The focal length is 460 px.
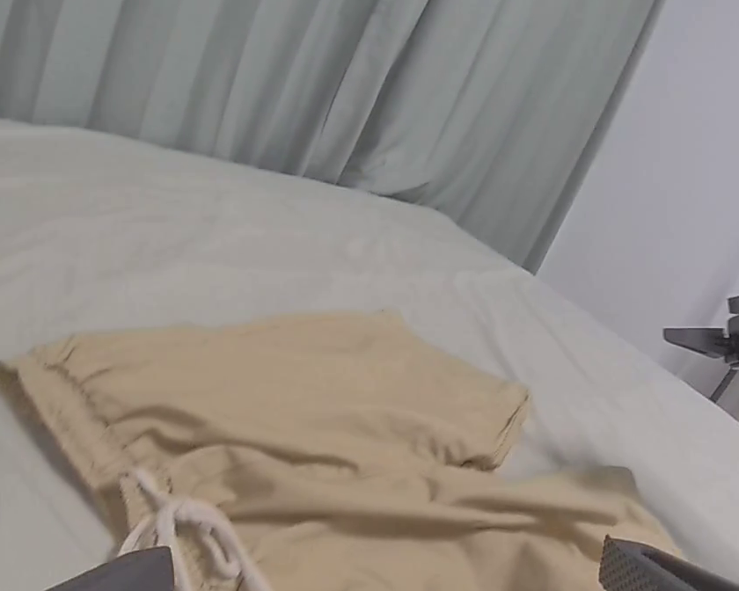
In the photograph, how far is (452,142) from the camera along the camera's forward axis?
1587 mm

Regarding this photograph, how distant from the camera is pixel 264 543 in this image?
0.744 feet

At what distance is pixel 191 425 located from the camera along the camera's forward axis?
259 millimetres

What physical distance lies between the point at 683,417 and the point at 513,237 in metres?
1.45

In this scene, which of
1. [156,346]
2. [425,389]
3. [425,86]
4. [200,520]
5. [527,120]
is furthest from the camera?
[527,120]

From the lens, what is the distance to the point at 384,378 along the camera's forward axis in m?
0.45

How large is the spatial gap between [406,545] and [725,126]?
2.32 meters

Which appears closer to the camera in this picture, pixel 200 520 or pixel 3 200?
pixel 200 520

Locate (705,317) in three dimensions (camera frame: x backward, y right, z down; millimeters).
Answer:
(-1858, 1591, 83)

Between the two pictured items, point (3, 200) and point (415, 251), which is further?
point (415, 251)

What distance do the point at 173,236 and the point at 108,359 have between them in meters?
0.33

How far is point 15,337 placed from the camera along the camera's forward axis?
303 millimetres

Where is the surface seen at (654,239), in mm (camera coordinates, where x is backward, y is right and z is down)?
(-1925, 1338, -278)

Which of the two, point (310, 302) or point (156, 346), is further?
point (310, 302)

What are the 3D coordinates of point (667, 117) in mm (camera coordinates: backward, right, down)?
(-1830, 1382, -852)

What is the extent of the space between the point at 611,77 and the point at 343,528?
2266 mm

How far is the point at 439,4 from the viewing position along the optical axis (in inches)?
50.01

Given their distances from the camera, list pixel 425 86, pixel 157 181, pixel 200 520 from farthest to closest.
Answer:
pixel 425 86
pixel 157 181
pixel 200 520

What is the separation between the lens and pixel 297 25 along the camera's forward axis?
1.12 m

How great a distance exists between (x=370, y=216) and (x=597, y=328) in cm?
67.2

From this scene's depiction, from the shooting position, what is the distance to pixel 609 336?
1102 millimetres

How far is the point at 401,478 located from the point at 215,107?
109.2 centimetres

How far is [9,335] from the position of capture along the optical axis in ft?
0.99
